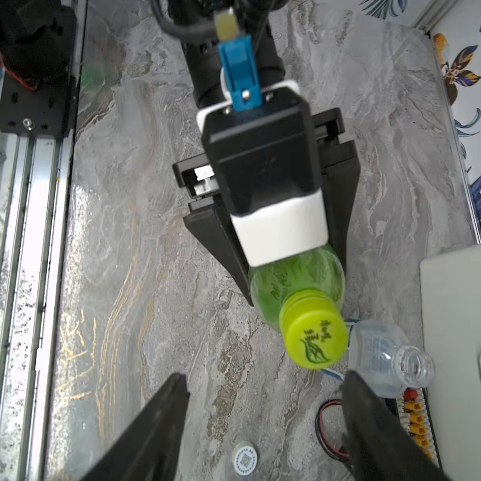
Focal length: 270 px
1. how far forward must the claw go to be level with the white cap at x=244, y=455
Approximately 4.9in.
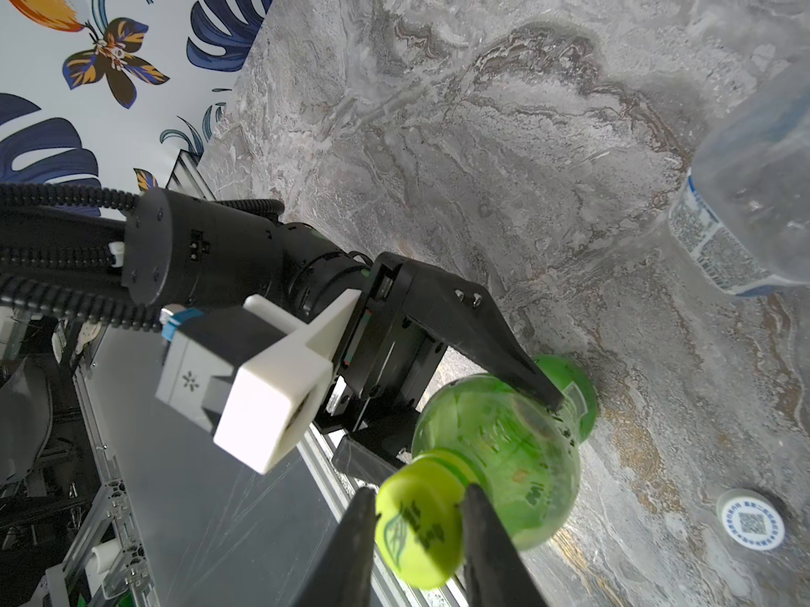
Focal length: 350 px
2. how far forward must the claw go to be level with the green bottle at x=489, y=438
Approximately 1.3in.
